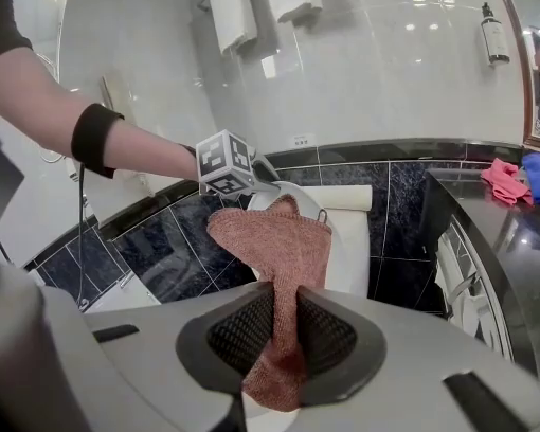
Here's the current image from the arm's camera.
3D distance between the point at column 169, row 291 and the point at column 364, row 233	741 millimetres.
3D distance between the point at column 355, row 186 and the point at column 341, row 182	63 millimetres.
3D distance between the point at column 363, row 96 and the point at column 148, row 290	938 millimetres.
viewer distance to the point at column 425, row 117	262 millimetres.
